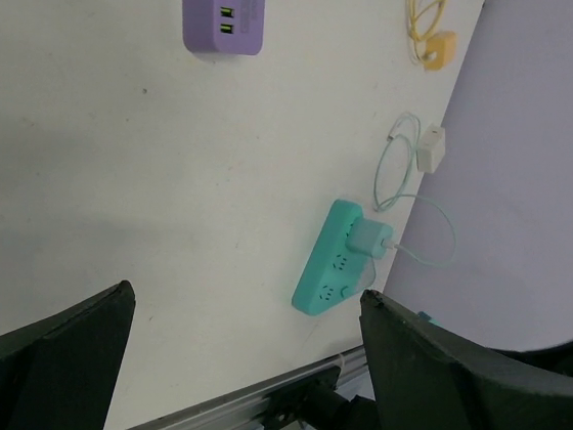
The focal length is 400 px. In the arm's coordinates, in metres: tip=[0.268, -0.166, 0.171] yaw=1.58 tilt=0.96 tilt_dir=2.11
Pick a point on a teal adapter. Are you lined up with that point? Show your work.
Teal adapter: pixel (351, 240)
Spot straight below the gripper: (48, 202)
Offset right in the picture ≈ 0.324 m
Offset up in the picture ≈ -0.124 m
Picture right, in the arm's axes = (cos(yaw), sin(yaw)) = (cos(1.58), sin(1.58)) = (-0.009, 1.000)
Picture up, in the arm's axes = (-sin(yaw), cos(yaw)) = (-1.000, -0.009)
Move = offset right × picture right + offset up × picture up = 0.324 × (-0.009, 1.000) + (-0.124) × (-1.000, -0.009) = (0.121, 0.325) m
Goal = tip + move = (0.268, -0.166) + (0.121, 0.325) = (0.389, 0.159) m
Distance to move = √(0.121² + 0.325²) = 0.347 m
Lined up (within 0.02 m)? 0.347 ≥ 0.02, so no
